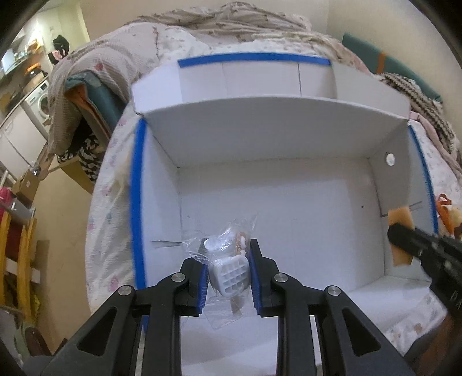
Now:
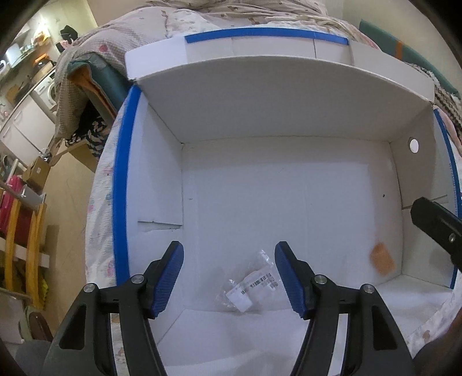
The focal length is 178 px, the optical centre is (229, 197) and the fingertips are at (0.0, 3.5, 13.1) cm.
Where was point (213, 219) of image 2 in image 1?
[209, 236]
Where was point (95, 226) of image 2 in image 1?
[96, 243]
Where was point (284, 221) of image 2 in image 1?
[272, 237]
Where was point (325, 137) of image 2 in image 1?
[308, 158]
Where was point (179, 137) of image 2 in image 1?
[176, 162]
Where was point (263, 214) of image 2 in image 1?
[253, 231]
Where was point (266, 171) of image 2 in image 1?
[255, 192]
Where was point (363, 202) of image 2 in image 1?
[343, 214]
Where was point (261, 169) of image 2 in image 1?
[250, 191]
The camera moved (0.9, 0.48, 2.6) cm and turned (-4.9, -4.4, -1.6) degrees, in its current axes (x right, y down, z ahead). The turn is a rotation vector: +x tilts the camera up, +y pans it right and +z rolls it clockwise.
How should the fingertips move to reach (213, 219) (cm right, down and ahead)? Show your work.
Match in image 1: (209, 236)
Lens distortion: small
Corrected for the turn = (209, 236) rotated by (4.9, 4.4, 1.6) degrees = (222, 220)
Disparity in x = 222 - 213 = 9 px, too small to triangulate
Depth by eye ≈ 20.1 cm
Right of the camera = (x - centre x) · depth / focal length = (213 - 229) · 20.1 / 178 = -1.8 cm
Down from the camera = (y - centre y) · depth / focal length = (219 - 197) · 20.1 / 178 = 2.5 cm
Offset = (right, down, depth) - fingertips = (-1.8, 2.5, 20.1) - (0.0, 3.5, 13.1) = (-1.8, -1.0, 7.0) cm
Between the fingers? no
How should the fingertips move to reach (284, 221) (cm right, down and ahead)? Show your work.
Match in image 1: (272, 237)
Lens distortion: small
Corrected for the turn = (272, 237) rotated by (4.9, 4.4, 1.6) degrees = (285, 223)
Disparity in y = 223 - 221 = 2 px, too small to triangulate
Depth by eye ≈ 19.1 cm
Right of the camera ≈ 6.2 cm
Down from the camera ≈ 2.7 cm
Offset = (right, down, depth) - fingertips = (6.2, 2.7, 19.1) - (0.0, 3.5, 13.1) = (6.2, -0.8, 6.0) cm
Between the fingers? no
